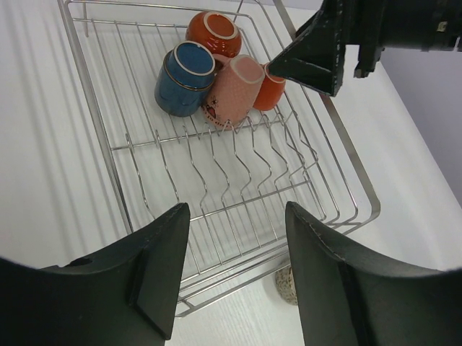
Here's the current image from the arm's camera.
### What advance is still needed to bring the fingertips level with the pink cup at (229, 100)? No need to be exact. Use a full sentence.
Only counting the approach direction, the pink cup at (229, 100) is forward of the fingertip plane by 22 centimetres.

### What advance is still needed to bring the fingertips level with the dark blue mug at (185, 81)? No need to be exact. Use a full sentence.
Only counting the approach direction, the dark blue mug at (185, 81) is forward of the fingertip plane by 21 centimetres.

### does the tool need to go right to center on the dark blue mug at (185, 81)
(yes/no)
no

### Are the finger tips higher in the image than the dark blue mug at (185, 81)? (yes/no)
No.

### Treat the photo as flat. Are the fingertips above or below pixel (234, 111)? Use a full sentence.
The fingertips appear below pixel (234, 111) in the photo.

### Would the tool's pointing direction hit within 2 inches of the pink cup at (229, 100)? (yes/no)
no

